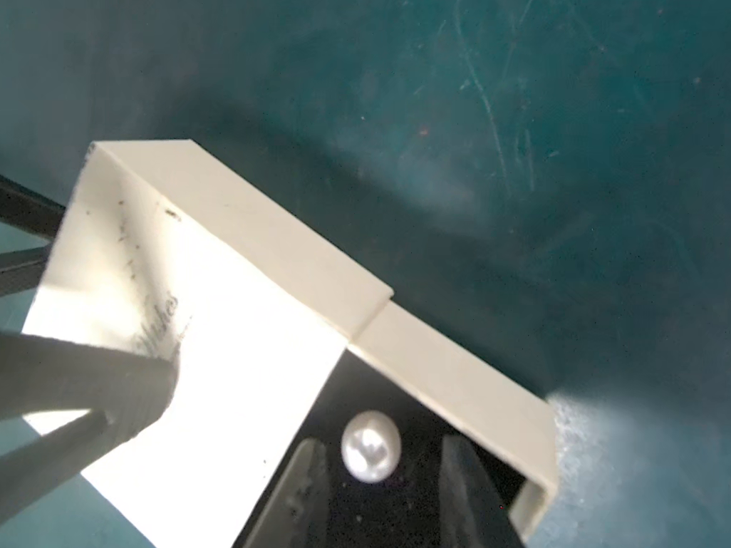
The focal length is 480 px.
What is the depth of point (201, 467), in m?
0.115
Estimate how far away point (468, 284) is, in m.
0.130
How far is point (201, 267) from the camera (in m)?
0.110
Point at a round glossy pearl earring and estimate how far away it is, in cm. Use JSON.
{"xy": [371, 444], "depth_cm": 10.3}
